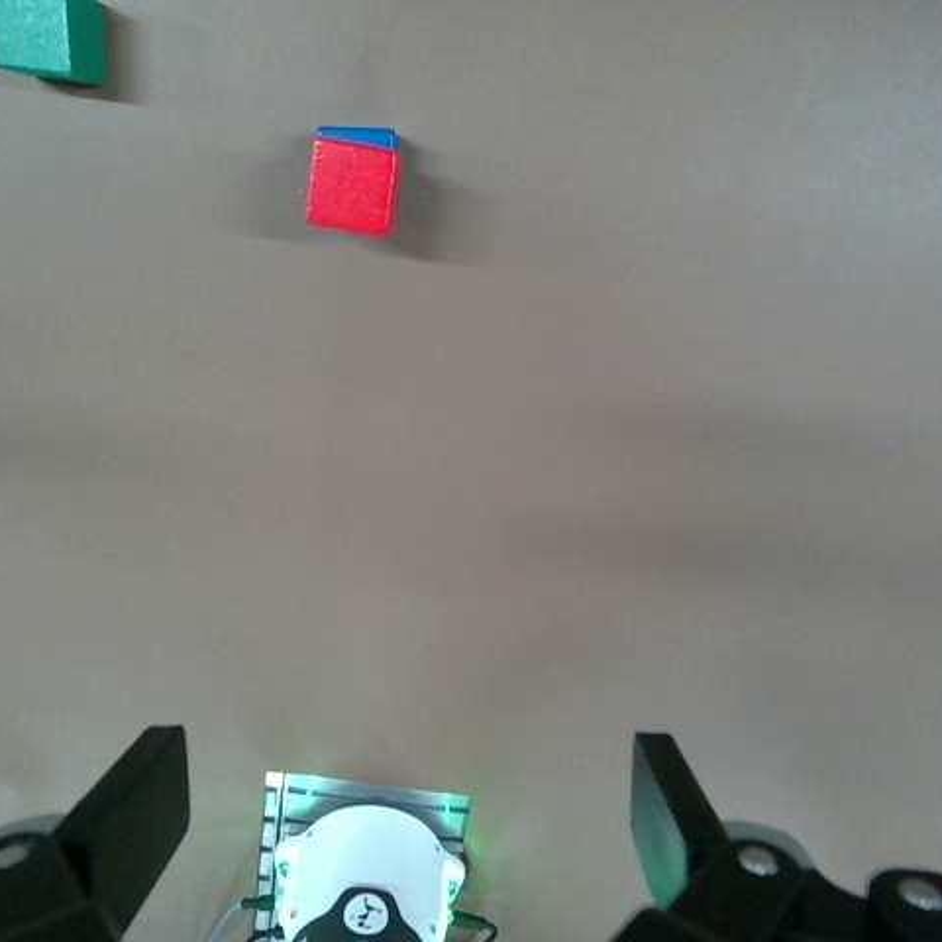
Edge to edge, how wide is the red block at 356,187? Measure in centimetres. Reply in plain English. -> Roughly 5.4 centimeters.
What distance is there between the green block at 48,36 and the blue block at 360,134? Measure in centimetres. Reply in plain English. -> Best guess: 19.5 centimeters.
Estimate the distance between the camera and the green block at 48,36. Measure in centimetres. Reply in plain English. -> Roughly 45.8 centimeters.
